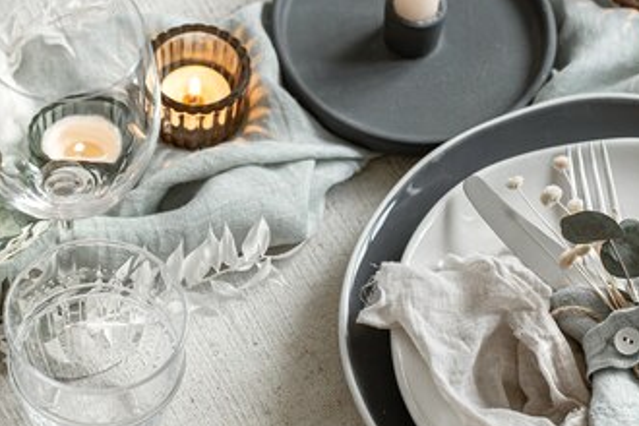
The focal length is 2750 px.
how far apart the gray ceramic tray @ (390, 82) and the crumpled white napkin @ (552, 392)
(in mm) 239 mm.
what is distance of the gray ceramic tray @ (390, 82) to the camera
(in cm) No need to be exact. 150 cm.
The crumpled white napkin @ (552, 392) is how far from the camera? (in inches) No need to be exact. 52 in.
